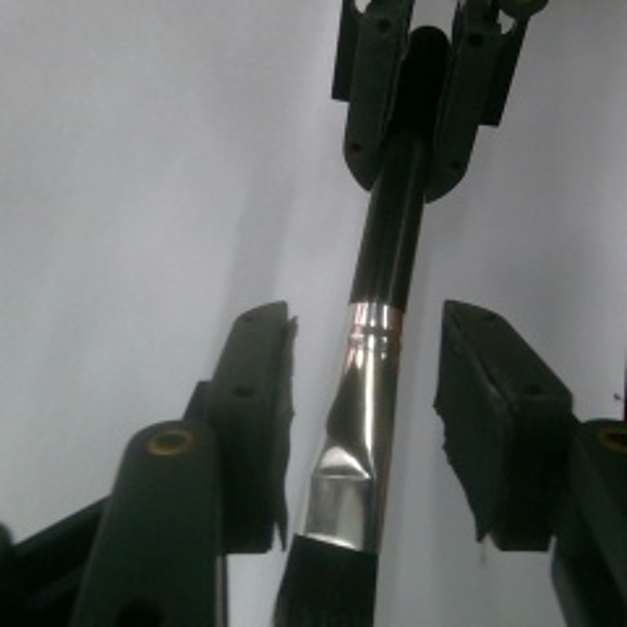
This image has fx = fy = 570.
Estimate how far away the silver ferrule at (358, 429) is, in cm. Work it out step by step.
Actual size ≈ 3.7 cm
Edge pixels: (339, 544), (379, 304)
Apparent size = √((379 − 339)² + (544 − 304)²) = 243 px
Depth = focal length × actual size ÷ apparent size = 570 × 3.7 ÷ 243 = 8.7 cm
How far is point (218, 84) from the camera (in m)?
0.189
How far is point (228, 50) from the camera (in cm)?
19.3
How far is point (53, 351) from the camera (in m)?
0.160
